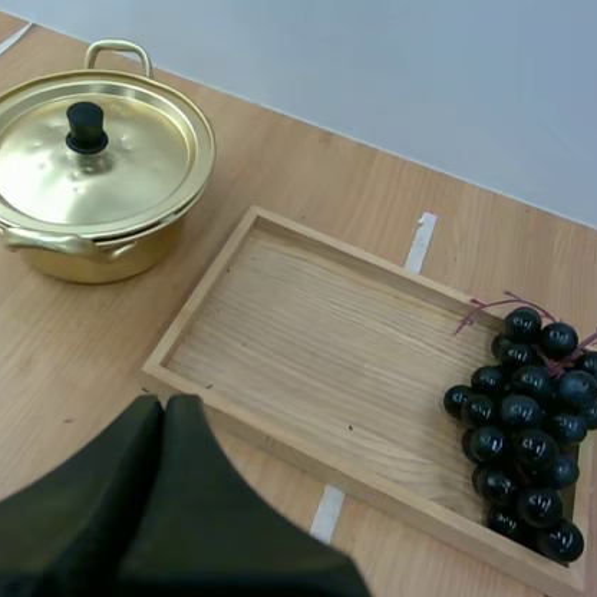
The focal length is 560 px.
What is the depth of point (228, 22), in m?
0.496
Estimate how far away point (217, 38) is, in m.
0.514
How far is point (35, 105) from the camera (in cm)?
41.0
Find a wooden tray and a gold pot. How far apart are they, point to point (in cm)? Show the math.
Wooden tray: pixel (317, 349), depth ≈ 37.4 cm
Gold pot: pixel (88, 162), depth ≈ 36.5 cm
Gap in the image plane ≈ 19.5 cm
Depth gap = 37.4 - 36.5 = 0.9 cm
Total distance = √(gap in the image plane² + depth gap²) = √(19.5² + 0.9²) = 19.5 cm
